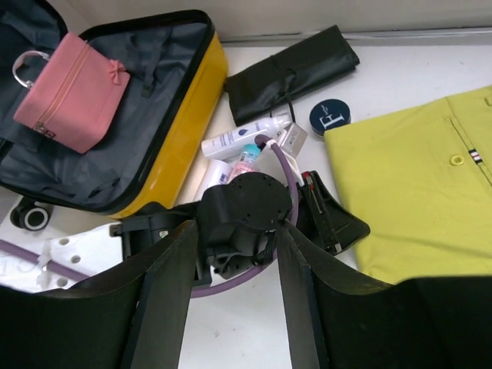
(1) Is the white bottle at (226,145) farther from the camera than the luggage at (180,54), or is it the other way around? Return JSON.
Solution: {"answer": "luggage"}
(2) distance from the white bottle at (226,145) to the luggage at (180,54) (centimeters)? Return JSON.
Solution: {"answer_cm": 26.1}
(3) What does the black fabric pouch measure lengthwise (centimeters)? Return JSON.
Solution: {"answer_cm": 22.8}
